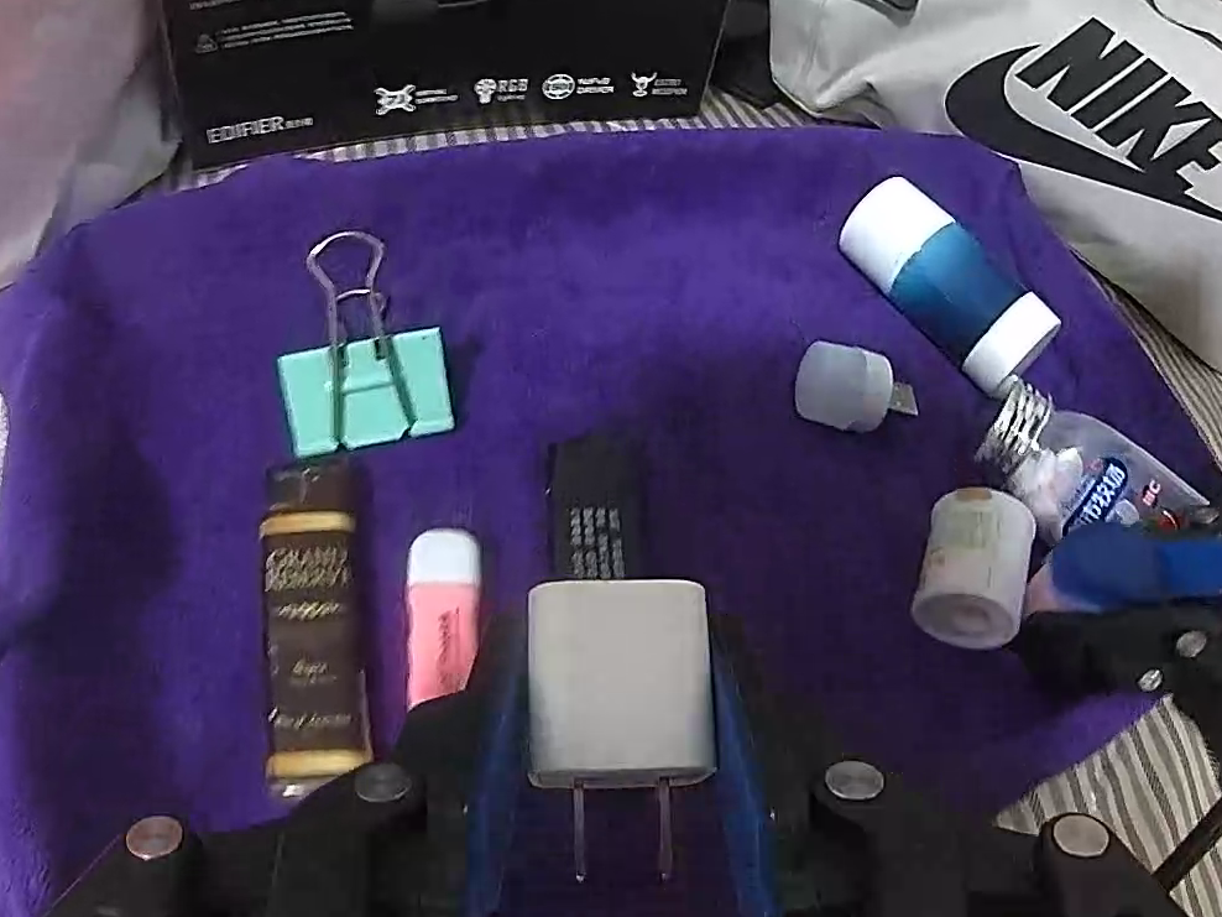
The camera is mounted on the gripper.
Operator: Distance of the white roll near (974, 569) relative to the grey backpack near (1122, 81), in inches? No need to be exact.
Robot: about 8 in
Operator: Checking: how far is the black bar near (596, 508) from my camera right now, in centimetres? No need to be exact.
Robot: about 18 cm
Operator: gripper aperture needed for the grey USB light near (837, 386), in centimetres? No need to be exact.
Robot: about 2 cm
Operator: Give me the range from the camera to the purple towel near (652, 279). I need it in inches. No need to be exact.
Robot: about 9 in
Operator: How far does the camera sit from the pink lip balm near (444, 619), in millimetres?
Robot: about 155 mm
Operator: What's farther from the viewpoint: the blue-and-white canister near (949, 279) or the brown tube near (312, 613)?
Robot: the blue-and-white canister
